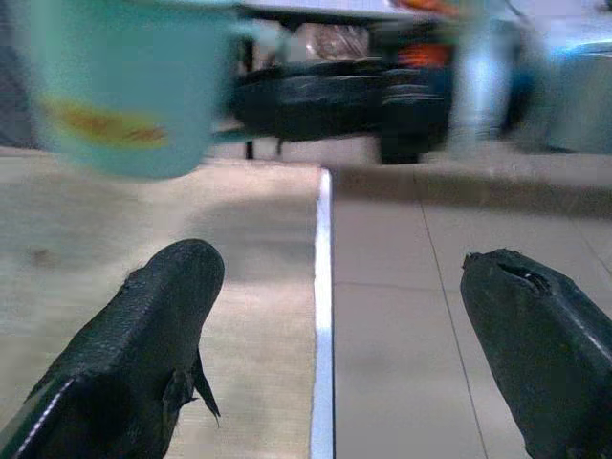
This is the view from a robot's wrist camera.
Pixel [212, 181] lies at roughly 11.7 in from the camera.
The estimated depth of pixel [292, 436] from the camera is 6.9 in.
The distance from the camera to pixel [5, 274] is 9.0 in.
From the lens, pixel [55, 280] is about 9.0 in away.
In terms of distance to the camera, between pixel [571, 313] and pixel [108, 226] the larger belongs to pixel [108, 226].
Pixel [232, 333] is at a depth of 8.2 in.
